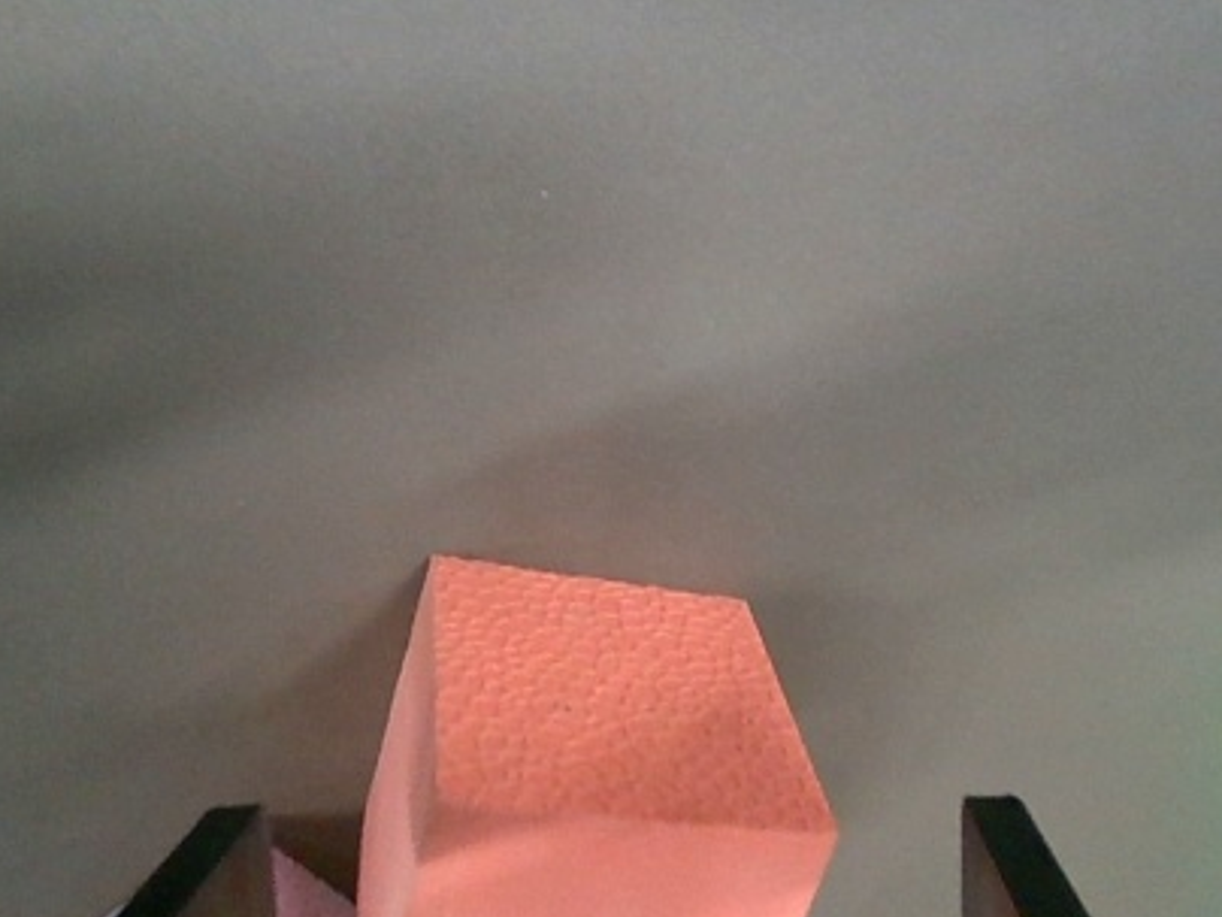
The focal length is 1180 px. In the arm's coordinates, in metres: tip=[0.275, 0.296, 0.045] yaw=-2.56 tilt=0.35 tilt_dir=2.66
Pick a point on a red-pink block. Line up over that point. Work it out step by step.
Red-pink block: at (603, 824)
Going straight down, the gripper lands at: (623, 815)
Gap right in the image ≈ -0.003 m
Gap up in the image ≈ 0.004 m
Image right, in the arm's axes = (cos(yaw), sin(yaw)) = (cos(-2.56), sin(-2.56)) = (-0.836, -0.549)
Image up, in the arm's axes = (-sin(yaw), cos(yaw)) = (0.549, -0.836)
Move = gap right · image right + gap up · image up = -0.003 · (-0.836, -0.549) + 0.004 · (0.549, -0.836) = (0.005, -0.002) m
Target = tip + move = (0.275, 0.296) + (0.005, -0.002) = (0.280, 0.294) m
Distance to move = √(0.005² + (-0.002)²) = 0.005 m
Lined up before moving (within 0.02 m)? 0.005 < 0.02, so yes
